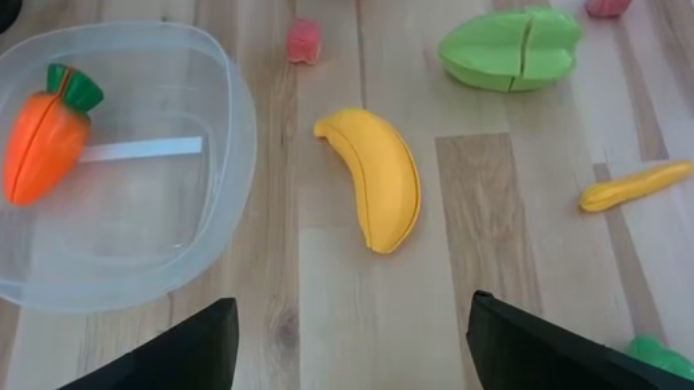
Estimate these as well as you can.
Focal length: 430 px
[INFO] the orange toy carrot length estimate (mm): 90
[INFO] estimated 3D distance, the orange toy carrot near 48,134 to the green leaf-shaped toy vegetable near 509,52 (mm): 277
